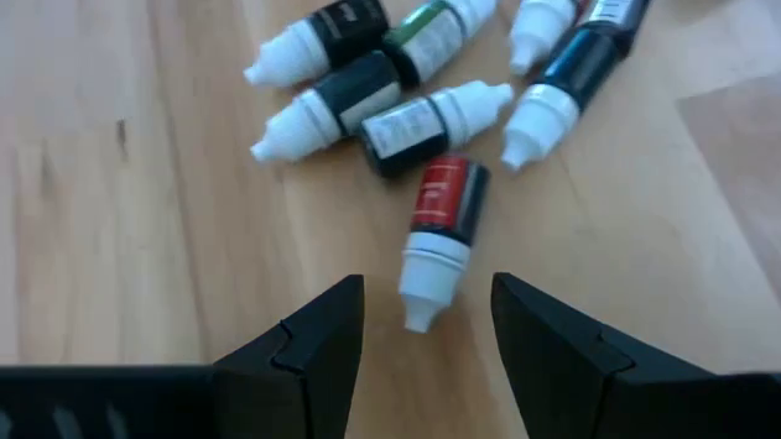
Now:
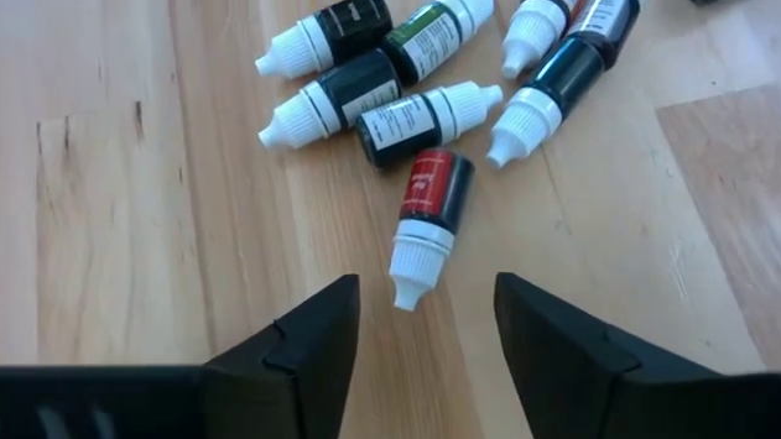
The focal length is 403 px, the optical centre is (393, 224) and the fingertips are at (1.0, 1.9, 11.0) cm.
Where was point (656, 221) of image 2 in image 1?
[685, 221]
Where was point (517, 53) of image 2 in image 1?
[526, 48]
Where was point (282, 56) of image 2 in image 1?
[274, 64]
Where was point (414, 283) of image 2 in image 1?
[427, 301]
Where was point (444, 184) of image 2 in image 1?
[459, 193]
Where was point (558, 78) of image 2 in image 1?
[572, 72]
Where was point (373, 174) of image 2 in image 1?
[378, 184]
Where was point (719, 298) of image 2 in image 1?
[759, 301]
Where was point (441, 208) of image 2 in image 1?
[455, 219]
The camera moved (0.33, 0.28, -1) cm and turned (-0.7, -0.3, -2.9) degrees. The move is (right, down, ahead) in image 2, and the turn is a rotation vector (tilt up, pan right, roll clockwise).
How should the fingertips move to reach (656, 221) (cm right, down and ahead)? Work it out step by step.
Same point in image 1: (685, 221)
Lens distortion: small
Corrected for the turn = (685, 221) rotated by (0.7, 0.3, 2.9) degrees = (688, 231)
Parallax in x = 688 - 656 = 32 px
Pixels from centre = 688 - 393 = 295 px
Depth = (focal length * move right - pixels from centre * move ahead) / parallax = (403 * 0.33 - 295 * (-1)) / 32 = (132.99 - (-295)) / 32 = 427.99 / 32 = 13.4 cm
Right of the camera ≈ 8.9 cm
Down from the camera ≈ -0.1 cm
From the fingertips = (right, down, depth) - fingertips = (8.9, -0.1, 13.4) - (1.0, 1.9, 11.0) = (7.9, -2.0, 2.4) cm
Between the fingers? no
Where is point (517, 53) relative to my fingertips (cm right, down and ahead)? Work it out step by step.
Same point in image 1: (526, 48)
Lens distortion: small
Corrected for the turn = (526, 48) rotated by (0.7, 0.3, 2.9) degrees = (538, 49)
Parallax in x = 538 - 517 = 21 px
Pixels from centre = 538 - 393 = 145 px
Depth = (focal length * move right - pixels from centre * move ahead) / parallax = (403 * 0.33 - 145 * (-1)) / 21 = (132.99 - (-145)) / 21 = 277.99 / 21 = 13.2 cm
Right of the camera = (x - centre x) * depth / focal length = (517 - 393) * 13.2 / 403 = 4.1 cm
Down from the camera = (y - centre y) * depth / focal length = (53 - 224) * 13.2 / 403 = -5.6 cm
From the fingertips = (right, down, depth) - fingertips = (4.1, -5.6, 13.2) - (1.0, 1.9, 11.0) = (3.1, -7.5, 2.2) cm
Between the fingers? no
